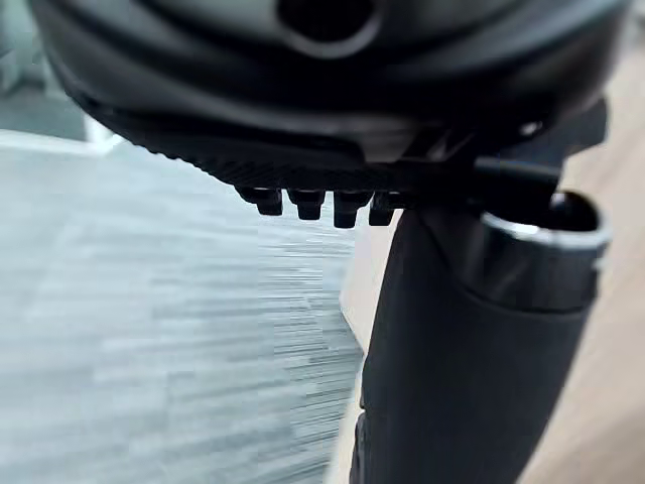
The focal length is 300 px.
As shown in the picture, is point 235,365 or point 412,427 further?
point 235,365

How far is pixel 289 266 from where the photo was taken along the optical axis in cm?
123.4

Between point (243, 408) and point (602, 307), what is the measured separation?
734 mm

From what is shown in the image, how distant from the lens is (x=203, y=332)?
86.9cm

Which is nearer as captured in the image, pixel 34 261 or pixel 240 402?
pixel 240 402

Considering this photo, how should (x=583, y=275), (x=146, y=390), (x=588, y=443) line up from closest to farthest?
1. (x=583, y=275)
2. (x=588, y=443)
3. (x=146, y=390)

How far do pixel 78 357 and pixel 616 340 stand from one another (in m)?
0.98

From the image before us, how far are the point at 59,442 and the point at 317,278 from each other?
837mm

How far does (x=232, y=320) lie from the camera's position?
932 mm

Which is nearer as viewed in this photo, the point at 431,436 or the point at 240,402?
the point at 431,436

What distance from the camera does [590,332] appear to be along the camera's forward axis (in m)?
0.19

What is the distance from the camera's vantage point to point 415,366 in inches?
2.33

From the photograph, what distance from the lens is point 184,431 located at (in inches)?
25.53

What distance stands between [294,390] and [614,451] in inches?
26.19

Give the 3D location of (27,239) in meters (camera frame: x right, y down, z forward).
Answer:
(-1.014, -0.055, 0.982)

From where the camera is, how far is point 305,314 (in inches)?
40.58

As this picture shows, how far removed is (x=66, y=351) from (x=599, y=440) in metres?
0.99

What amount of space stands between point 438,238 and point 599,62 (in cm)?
3.1

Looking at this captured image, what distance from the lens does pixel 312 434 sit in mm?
707

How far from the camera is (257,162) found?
55 millimetres

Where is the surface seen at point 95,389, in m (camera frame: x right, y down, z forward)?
(-0.540, 0.300, 0.674)

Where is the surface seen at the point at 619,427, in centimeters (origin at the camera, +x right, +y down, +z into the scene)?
(21.7, 13.1, 22.6)

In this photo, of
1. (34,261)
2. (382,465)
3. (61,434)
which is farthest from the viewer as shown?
(34,261)
